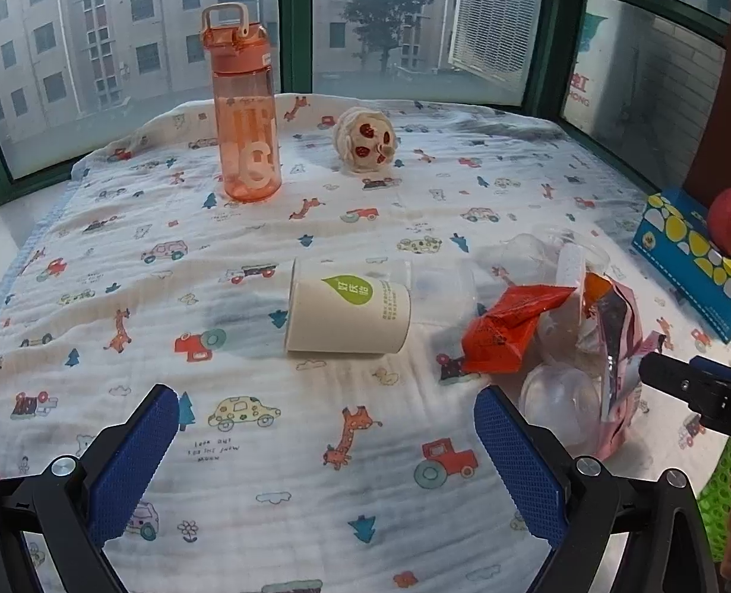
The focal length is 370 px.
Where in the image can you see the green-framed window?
[301,3]

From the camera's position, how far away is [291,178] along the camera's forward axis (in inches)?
18.21

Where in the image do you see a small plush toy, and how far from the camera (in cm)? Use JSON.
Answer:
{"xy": [365, 141], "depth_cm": 44.3}

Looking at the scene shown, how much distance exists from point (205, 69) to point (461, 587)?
2.419 ft

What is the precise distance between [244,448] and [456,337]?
0.623 ft

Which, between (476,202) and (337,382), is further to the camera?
(476,202)

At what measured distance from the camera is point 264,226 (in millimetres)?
383

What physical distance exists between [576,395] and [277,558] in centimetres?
21.9

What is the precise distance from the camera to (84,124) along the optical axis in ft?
1.483

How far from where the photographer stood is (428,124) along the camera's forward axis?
25.30 inches

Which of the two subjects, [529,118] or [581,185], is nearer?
[581,185]

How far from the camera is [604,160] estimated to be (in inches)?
26.33

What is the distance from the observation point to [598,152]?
68.9 centimetres

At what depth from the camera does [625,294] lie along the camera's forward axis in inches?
8.68

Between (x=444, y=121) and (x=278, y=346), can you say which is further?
(x=444, y=121)

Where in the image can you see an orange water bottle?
[246, 107]

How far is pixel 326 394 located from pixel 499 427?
0.576 feet

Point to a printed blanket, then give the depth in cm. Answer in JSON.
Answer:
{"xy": [266, 496], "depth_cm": 20.0}

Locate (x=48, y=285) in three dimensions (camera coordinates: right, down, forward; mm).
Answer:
(-351, -9, 296)

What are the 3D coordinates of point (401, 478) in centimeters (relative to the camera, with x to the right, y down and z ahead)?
(2.5, 11.8, 21.8)

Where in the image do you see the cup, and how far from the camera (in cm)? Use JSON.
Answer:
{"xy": [349, 318], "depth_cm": 24.2}

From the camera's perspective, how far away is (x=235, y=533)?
7.06 inches
